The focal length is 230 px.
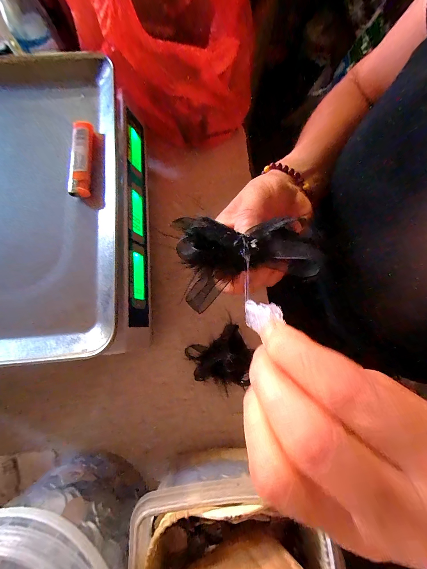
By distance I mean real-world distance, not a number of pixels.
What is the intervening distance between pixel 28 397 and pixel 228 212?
1.133 ft

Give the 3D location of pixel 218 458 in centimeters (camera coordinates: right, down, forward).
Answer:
(0.6, 18.7, 25.2)

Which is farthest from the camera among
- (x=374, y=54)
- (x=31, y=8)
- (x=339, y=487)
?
(x=31, y=8)

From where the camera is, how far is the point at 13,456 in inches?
11.55

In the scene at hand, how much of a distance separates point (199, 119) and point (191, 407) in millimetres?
411

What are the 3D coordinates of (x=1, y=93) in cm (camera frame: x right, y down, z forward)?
(-24.0, -21.6, 26.6)

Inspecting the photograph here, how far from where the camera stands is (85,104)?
271 mm

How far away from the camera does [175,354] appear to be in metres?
0.317

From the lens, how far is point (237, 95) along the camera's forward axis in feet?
1.126

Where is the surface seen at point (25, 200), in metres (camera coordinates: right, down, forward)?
(-0.286, -0.128, 0.356)

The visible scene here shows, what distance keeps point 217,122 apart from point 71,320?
0.465 meters

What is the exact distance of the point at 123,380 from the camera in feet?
1.019

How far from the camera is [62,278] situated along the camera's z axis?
1.512 ft

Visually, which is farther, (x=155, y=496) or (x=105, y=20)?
(x=105, y=20)

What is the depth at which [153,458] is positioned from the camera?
0.933 feet

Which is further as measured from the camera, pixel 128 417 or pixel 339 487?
pixel 128 417

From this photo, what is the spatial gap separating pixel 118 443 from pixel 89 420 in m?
0.048

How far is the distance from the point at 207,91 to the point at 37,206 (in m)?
0.306

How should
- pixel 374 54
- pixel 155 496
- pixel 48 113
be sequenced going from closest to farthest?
pixel 155 496 → pixel 374 54 → pixel 48 113

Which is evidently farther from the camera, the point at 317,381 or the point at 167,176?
the point at 167,176

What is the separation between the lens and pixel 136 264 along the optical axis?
0.925 ft

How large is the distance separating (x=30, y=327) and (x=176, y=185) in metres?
0.393

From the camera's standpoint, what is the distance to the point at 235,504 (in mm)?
180
